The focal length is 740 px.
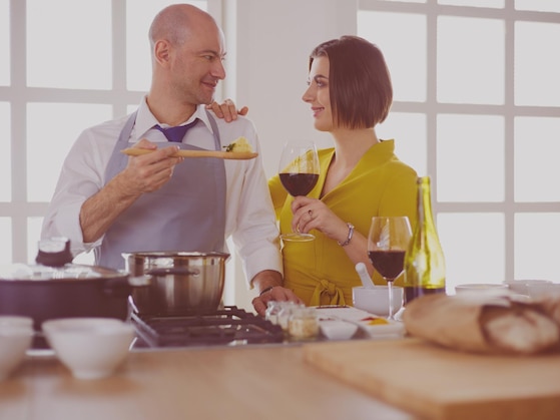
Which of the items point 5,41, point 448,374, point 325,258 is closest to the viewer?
point 448,374

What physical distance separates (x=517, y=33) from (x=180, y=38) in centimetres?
238

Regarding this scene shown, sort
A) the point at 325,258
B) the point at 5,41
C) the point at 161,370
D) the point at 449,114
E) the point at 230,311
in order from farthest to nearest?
the point at 449,114, the point at 5,41, the point at 325,258, the point at 230,311, the point at 161,370

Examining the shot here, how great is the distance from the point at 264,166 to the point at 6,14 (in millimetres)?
1383

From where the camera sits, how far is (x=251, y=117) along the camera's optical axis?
3499mm

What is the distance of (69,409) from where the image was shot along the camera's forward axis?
874 mm

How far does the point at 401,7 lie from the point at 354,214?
6.53ft

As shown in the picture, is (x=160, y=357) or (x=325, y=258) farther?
(x=325, y=258)

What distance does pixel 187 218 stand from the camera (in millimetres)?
2353

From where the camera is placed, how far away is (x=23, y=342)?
102 centimetres

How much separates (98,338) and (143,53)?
2763mm

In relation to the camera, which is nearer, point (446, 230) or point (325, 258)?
point (325, 258)

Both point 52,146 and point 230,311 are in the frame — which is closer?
point 230,311

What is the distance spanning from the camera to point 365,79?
243cm

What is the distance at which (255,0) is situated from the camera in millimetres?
3509

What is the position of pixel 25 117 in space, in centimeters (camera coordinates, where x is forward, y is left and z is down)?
(341, 118, -43)

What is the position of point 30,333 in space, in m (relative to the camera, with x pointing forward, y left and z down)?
(1.04, 0.35, 0.17)

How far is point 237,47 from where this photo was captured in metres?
3.48

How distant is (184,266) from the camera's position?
1.51 metres

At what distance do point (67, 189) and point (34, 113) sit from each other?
129cm

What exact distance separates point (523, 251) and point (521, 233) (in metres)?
0.11

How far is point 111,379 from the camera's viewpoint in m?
1.02

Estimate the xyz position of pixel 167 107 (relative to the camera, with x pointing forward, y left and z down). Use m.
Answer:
(2.58, 0.39, -0.36)
